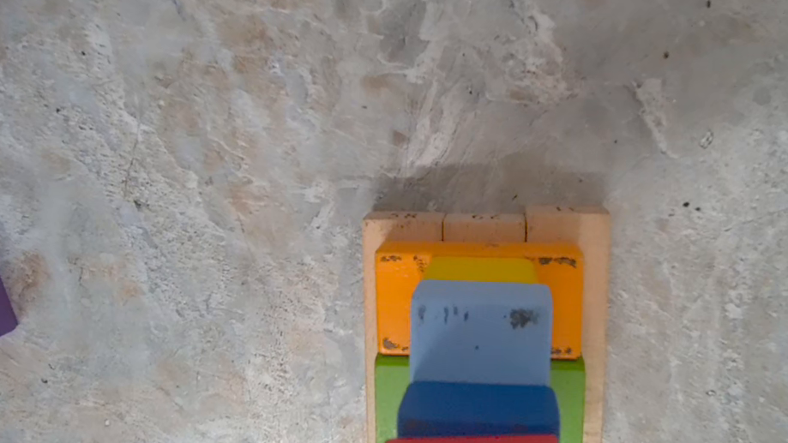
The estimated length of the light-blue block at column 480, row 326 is 2.8 centimeters.
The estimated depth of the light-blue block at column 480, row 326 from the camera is 11.7 centimeters.
